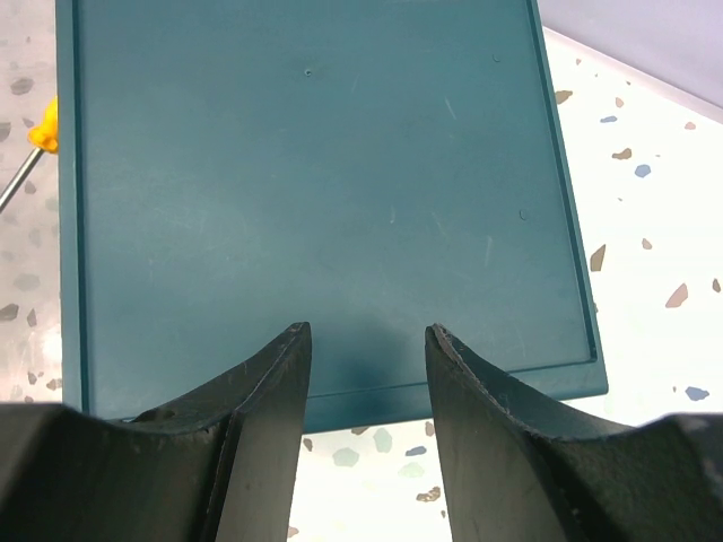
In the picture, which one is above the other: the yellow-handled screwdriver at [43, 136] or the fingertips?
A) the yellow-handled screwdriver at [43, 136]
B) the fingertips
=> A) the yellow-handled screwdriver at [43, 136]
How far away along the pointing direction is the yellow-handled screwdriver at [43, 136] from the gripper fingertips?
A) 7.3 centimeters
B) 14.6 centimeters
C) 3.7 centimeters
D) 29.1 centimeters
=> B) 14.6 centimeters
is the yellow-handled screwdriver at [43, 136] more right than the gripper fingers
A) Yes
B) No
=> B) No
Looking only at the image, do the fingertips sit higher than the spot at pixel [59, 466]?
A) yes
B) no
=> A) yes
